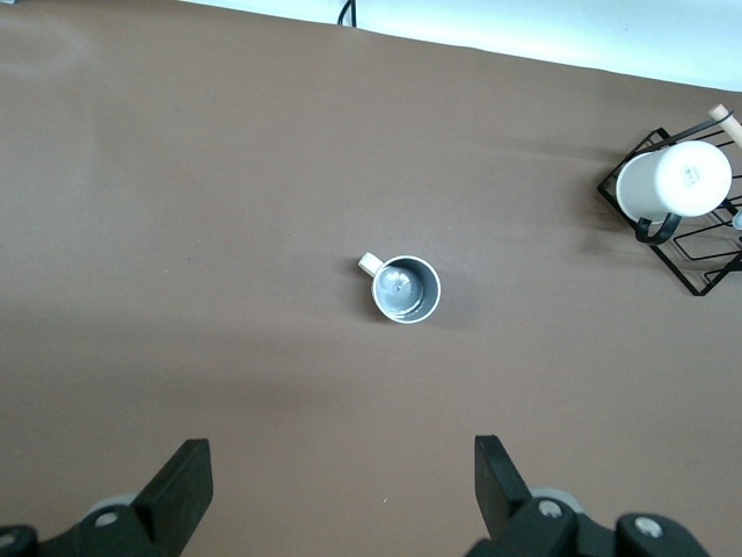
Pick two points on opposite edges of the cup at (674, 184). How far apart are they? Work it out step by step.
Actual size ≈ 8.8 cm
Edges: (656, 151), (692, 216)
Size in pixels = √((692 - 656)² + (216 - 151)²) = 74 px
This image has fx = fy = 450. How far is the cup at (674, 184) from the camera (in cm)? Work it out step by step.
Depth = focal length · actual size / size in pixels = 450 · 8.8 / 74 = 53.5 cm
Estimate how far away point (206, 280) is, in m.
0.630
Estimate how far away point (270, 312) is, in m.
0.634
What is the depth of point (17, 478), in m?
0.613
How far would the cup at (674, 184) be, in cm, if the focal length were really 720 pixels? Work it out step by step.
Depth = focal length · actual size / size in pixels = 720 · 8.8 / 74 = 85.6 cm
